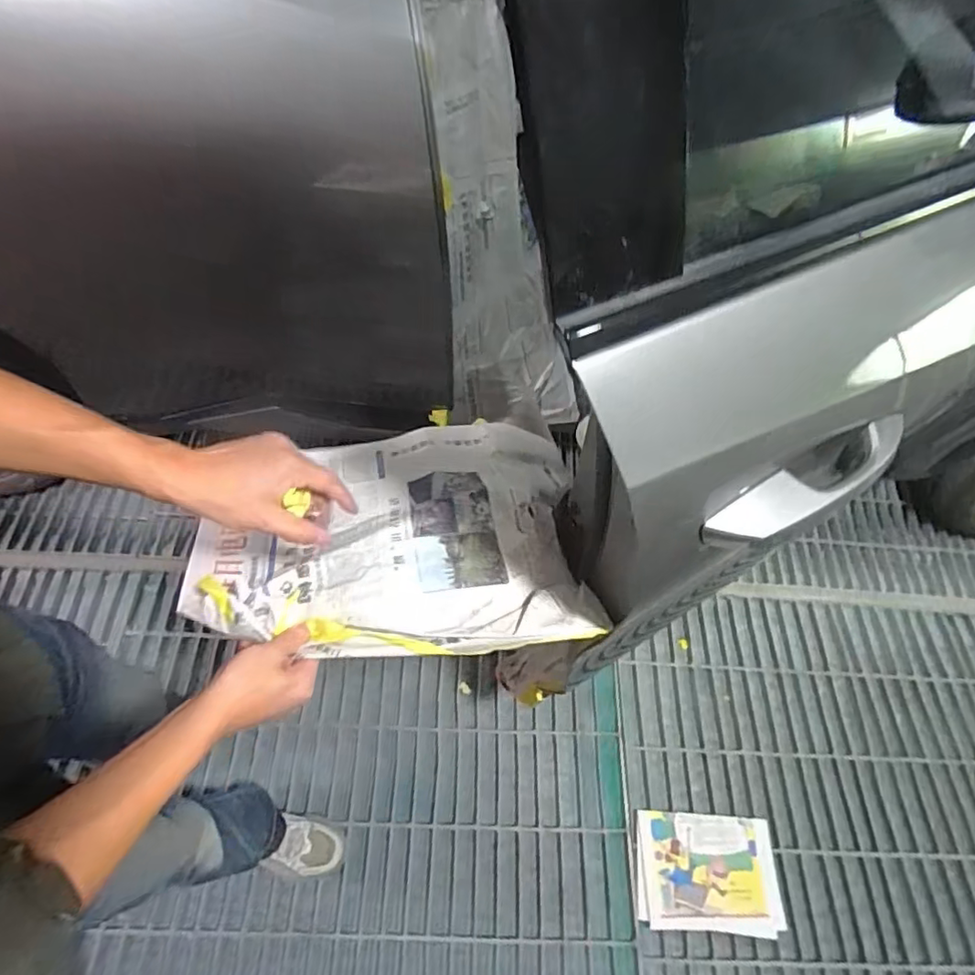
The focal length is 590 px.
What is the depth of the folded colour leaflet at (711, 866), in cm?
118.0
